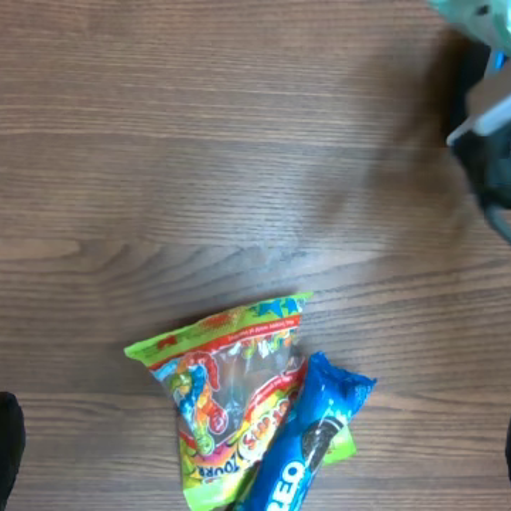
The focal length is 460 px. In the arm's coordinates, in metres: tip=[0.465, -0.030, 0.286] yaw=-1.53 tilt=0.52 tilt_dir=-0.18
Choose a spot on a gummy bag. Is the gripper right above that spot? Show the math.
Gummy bag: pixel (226, 364)
Spot straight below the gripper: (214, 318)
Gap right in the picture ≈ 0.008 m
Gap up in the picture ≈ -0.031 m
Picture right, in the arm's axes = (cos(yaw), sin(yaw)) = (cos(-1.53), sin(-1.53)) = (0.041, -0.999)
Picture up, in the arm's axes = (-sin(yaw), cos(yaw)) = (0.999, 0.041)
Move = gap right * picture right + gap up * picture up = 0.008 * (0.041, -0.999) + (-0.031) * (0.999, 0.041) = (-0.031, -0.009) m
New position = tip + move = (0.465, -0.030) + (-0.031, -0.009) = (0.434, -0.039) m
Length of the move = sqrt((-0.031)^2 + (-0.009)^2) = 0.032 m
Lined up (within 0.02 m)? 0.032 >= 0.02, so no
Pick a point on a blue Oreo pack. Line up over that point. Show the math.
Blue Oreo pack: pixel (337, 389)
Spot straight below the gripper: (214, 318)
Gap right in the picture ≈ 0.091 m
Gap up in the picture ≈ -0.052 m
Picture right, in the arm's axes = (cos(yaw), sin(yaw)) = (cos(-1.53), sin(-1.53)) = (0.041, -0.999)
Picture up, in the arm's axes = (-sin(yaw), cos(yaw)) = (0.999, 0.041)
Move = gap right * picture right + gap up * picture up = 0.091 * (0.041, -0.999) + (-0.052) * (0.999, 0.041) = (-0.048, -0.093) m
New position = tip + move = (0.465, -0.030) + (-0.048, -0.093) = (0.417, -0.123) m
Length of the move = sqrt((-0.048)^2 + (-0.093)^2) = 0.105 m
Lined up before moving (within 0.02 m)? 0.105 >= 0.02, so no
